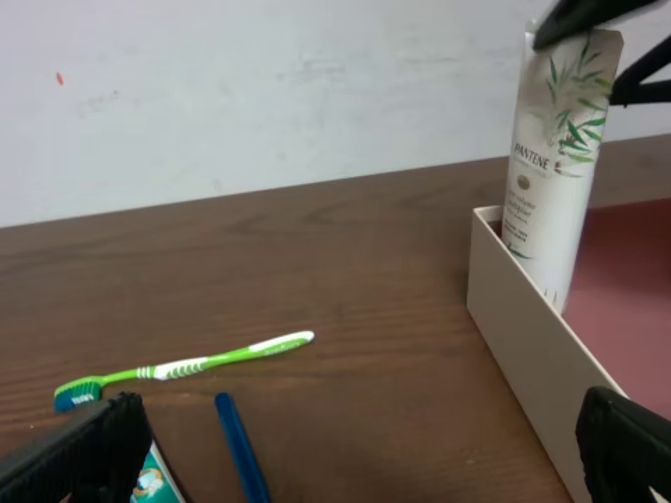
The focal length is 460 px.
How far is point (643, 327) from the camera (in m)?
0.340
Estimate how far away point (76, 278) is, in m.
0.457
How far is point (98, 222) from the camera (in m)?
0.563
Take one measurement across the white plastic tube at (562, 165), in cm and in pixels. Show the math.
Real size ≈ 4.9 cm
Opposite edges: (511, 155), (593, 172)
Apparent size = sqrt((593 - 511)^2 + (172 - 155)^2) = 84 px
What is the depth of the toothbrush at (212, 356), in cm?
31.8
